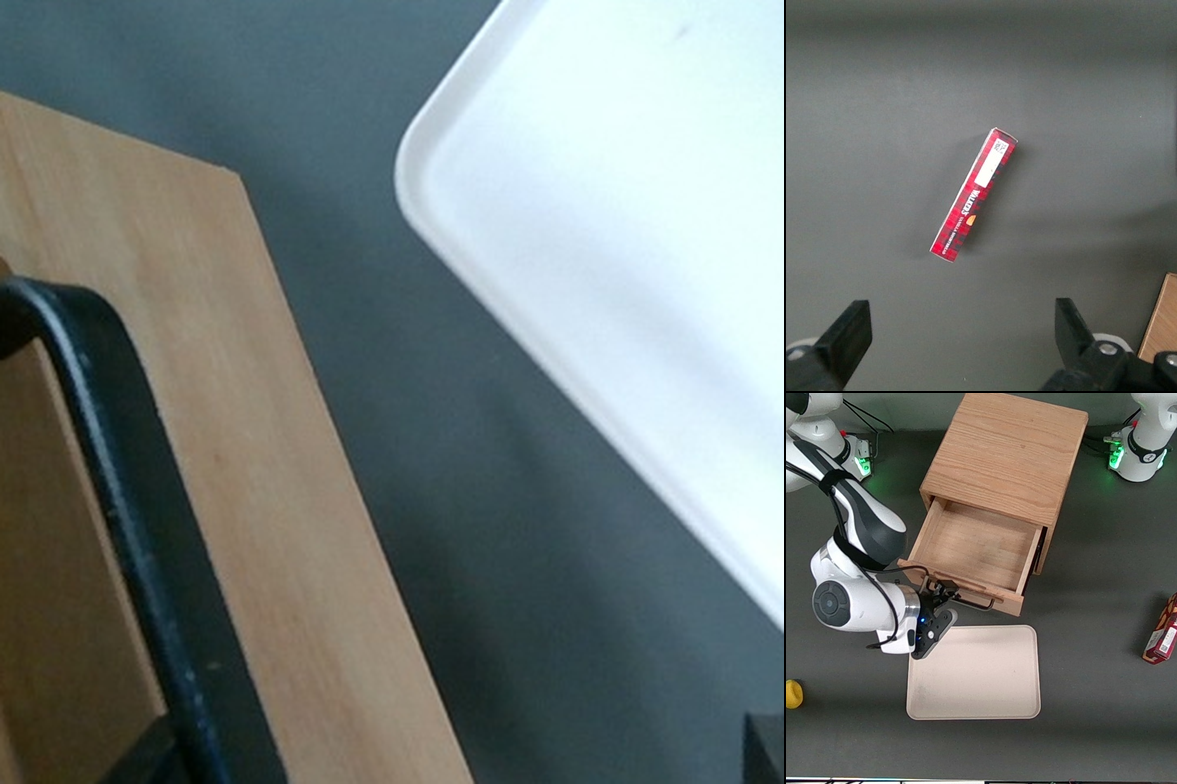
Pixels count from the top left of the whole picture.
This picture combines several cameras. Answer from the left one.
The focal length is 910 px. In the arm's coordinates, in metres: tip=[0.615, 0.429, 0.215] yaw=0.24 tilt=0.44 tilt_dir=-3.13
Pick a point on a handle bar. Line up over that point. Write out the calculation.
Handle bar: at (139, 534)
Spot straight below the gripper: (743, 529)
Offset right in the image: about -0.033 m
Offset up in the image: about 0.038 m
Image right, in the arm's axes = (cos(yaw), sin(yaw)) = (cos(0.24), sin(0.24)) = (0.971, 0.238)
Image up, in the arm's axes = (-sin(yaw), cos(yaw)) = (-0.238, 0.971)
Move = offset right * image right + offset up * image up = -0.033 * (0.971, 0.238) + 0.038 * (-0.238, 0.971) = (-0.041, 0.029) m
Target = tip + move = (0.615, 0.429) + (-0.041, 0.029) = (0.574, 0.458) m
Distance to move = sqrt((-0.041)^2 + 0.029^2) = 0.050 m
Lined up before moving (within 0.02 m)? 0.050 >= 0.02, so no
